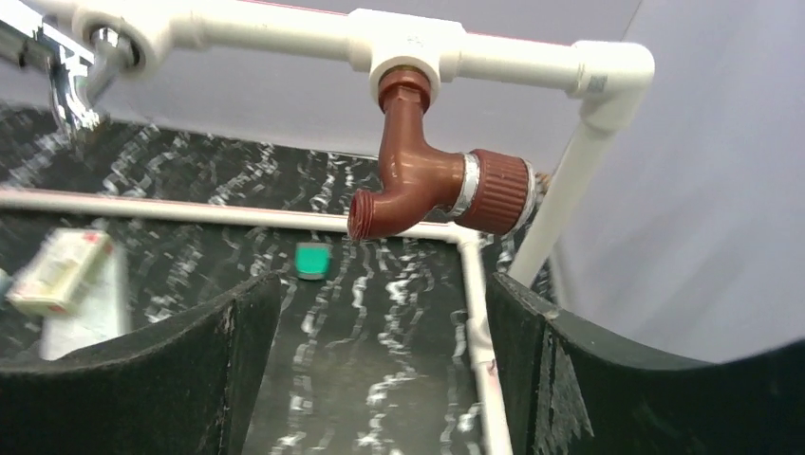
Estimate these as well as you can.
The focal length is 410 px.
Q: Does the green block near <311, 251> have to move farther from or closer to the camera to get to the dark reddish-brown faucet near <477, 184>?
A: Closer.
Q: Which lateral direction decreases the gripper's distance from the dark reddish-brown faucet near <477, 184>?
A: Right.
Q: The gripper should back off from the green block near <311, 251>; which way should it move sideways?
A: Right.
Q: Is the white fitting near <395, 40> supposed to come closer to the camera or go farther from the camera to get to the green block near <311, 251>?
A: Farther.
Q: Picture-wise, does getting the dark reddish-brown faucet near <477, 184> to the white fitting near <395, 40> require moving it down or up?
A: Up.
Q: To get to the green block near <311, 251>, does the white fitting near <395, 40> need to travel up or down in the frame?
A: Down.
